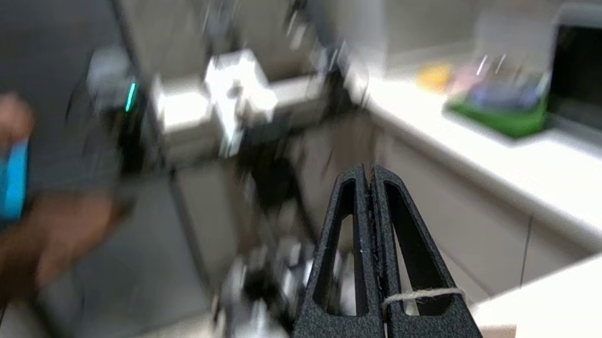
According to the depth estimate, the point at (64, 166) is 1.6 m from the camera.
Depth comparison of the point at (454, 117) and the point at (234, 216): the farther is the point at (234, 216).
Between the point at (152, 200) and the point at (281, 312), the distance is 0.7 m.
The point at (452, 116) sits 1.2 m from the camera.
